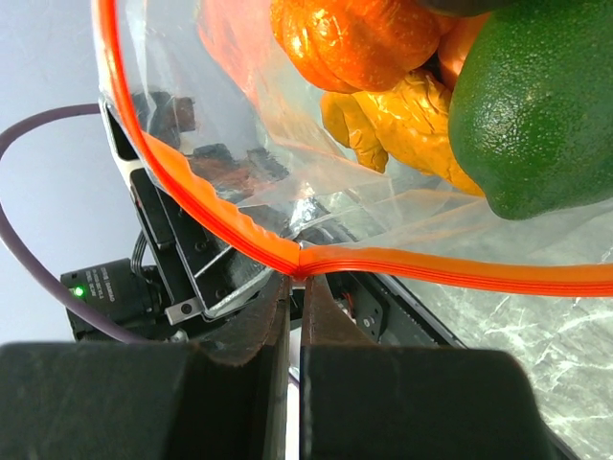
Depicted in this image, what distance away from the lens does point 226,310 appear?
8.05 inches

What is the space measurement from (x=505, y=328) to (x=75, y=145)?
0.57 m

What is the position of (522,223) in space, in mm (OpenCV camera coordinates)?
(136, -3, 244)

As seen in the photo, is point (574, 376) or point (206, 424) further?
point (574, 376)

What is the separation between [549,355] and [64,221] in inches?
24.93

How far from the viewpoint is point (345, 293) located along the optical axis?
1.562 feet

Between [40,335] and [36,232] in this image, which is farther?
[40,335]

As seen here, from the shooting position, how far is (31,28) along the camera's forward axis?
43.6 cm

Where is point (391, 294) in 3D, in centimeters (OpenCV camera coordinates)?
(8.4, 7.2, 41.0)

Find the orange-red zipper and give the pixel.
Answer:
(412, 261)

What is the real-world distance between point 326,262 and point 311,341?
2.48 inches

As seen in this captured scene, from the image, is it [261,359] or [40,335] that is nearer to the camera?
[261,359]

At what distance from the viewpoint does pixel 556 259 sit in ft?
0.75

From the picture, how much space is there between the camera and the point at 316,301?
0.10 metres

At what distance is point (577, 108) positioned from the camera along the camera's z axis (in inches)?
3.31

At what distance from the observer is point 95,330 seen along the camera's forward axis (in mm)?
249

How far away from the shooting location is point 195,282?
208mm

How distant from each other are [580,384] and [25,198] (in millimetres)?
664
